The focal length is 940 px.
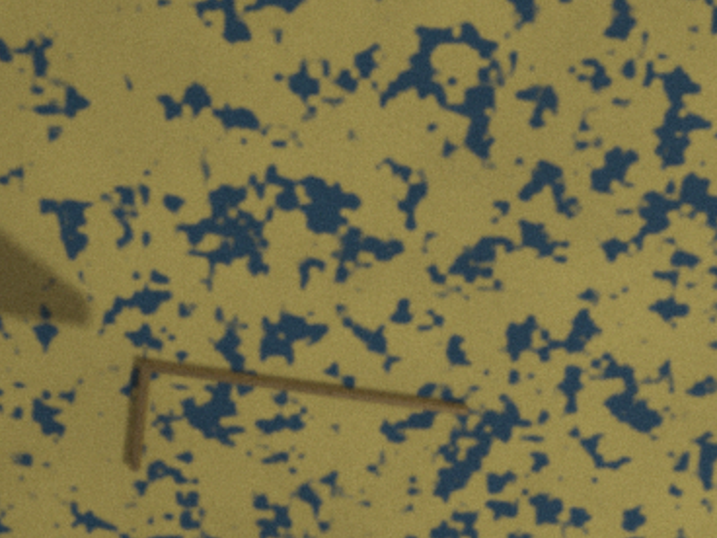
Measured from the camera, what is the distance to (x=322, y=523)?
0.255m

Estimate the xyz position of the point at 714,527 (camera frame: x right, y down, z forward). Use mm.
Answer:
(97, 70, 259)

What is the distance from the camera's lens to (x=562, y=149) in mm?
229

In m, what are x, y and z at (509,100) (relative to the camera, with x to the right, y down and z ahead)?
(0.036, -0.040, 0.226)

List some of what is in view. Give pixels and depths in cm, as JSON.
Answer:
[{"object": "hex key", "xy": [264, 383], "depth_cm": 24.1}]

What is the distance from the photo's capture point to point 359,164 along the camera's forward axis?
22.9 centimetres

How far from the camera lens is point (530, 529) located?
0.845 ft

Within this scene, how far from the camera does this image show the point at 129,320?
0.238m

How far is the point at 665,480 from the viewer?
25.5 centimetres

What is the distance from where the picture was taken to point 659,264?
238 millimetres

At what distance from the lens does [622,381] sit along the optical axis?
0.246m
